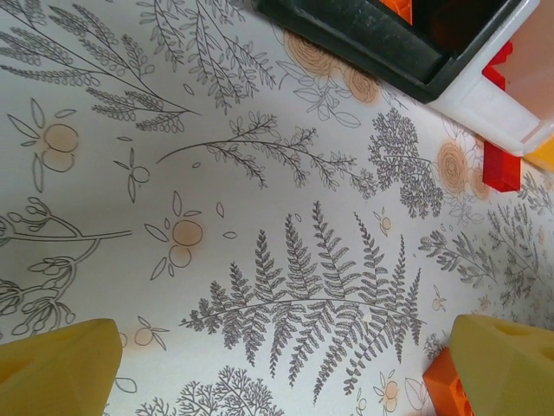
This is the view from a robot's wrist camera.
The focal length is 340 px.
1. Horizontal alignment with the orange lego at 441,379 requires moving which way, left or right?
Right
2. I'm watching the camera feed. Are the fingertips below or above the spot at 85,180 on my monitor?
Below
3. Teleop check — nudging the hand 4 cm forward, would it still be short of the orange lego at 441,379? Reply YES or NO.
YES
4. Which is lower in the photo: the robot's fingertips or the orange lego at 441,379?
The orange lego at 441,379
